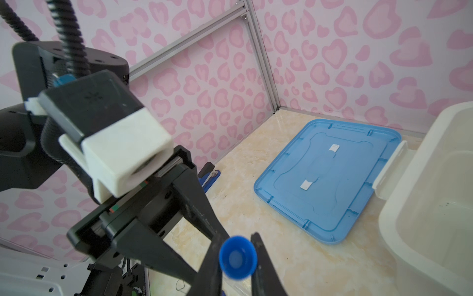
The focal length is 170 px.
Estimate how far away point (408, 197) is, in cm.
17.4
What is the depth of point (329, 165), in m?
0.44
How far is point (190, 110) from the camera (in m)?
0.64
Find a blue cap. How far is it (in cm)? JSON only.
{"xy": [237, 256], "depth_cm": 7.1}
